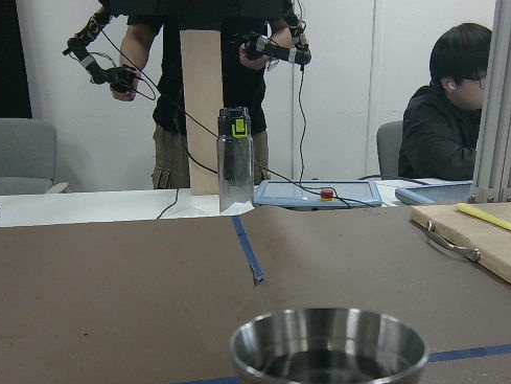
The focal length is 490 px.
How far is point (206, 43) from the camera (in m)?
1.165
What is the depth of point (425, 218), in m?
0.624
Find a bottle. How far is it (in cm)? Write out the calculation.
Location: (234, 145)
Edge pixels: (235, 107), (235, 201)
Apparent span = 201 - 107 = 94 px
True span ~ 17.3 cm
Distance from the camera = focal length * true span / apparent span = 490 * 17.3 / 94 = 90.2 cm
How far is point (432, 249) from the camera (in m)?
0.552
